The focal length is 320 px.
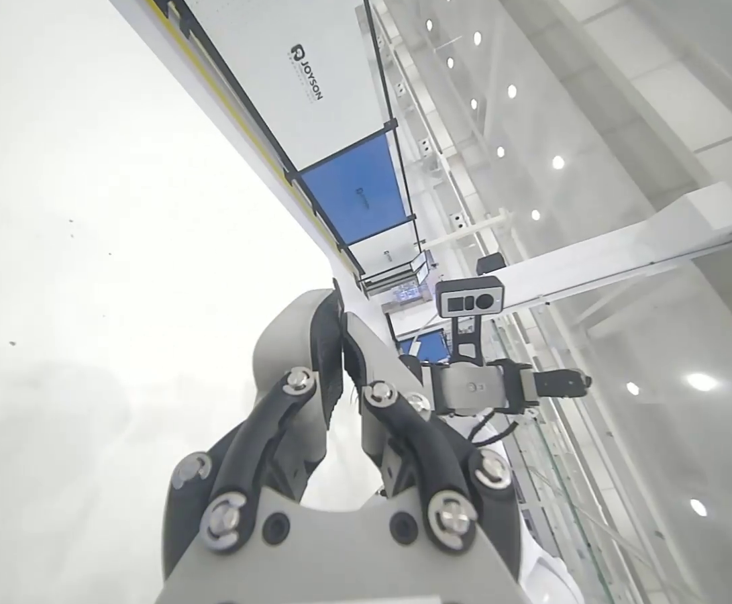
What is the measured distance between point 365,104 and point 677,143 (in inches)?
107.50

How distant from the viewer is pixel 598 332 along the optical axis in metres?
4.210

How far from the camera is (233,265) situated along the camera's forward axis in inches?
14.81

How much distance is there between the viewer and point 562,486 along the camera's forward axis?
4577 millimetres

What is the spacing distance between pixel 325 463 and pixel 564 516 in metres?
5.958

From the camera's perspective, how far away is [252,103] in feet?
6.517

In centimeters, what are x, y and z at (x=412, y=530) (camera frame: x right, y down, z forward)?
(1.0, 4.8, 6.3)

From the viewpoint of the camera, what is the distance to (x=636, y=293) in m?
3.559

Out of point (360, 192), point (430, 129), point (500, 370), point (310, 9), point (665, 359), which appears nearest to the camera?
point (500, 370)

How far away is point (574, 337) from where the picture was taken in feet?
15.041

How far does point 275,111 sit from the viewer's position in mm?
2063

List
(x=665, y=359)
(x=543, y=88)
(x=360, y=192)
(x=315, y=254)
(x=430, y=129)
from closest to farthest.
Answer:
(x=315, y=254), (x=360, y=192), (x=665, y=359), (x=543, y=88), (x=430, y=129)

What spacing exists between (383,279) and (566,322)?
2.758m

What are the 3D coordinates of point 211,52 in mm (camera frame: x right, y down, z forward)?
(-922, -1485, 1763)

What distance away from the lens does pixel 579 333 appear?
4.534 metres

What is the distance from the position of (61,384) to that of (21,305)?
0.049 m

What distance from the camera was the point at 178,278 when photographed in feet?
0.899

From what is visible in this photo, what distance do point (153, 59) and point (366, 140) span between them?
2275mm

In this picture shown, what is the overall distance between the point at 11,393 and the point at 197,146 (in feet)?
1.160

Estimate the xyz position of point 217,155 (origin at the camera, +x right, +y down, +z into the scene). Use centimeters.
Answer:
(-21.5, -21.2, 42.6)

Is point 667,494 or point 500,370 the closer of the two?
point 500,370

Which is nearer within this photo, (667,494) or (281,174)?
(281,174)

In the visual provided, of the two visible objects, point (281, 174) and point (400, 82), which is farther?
point (400, 82)
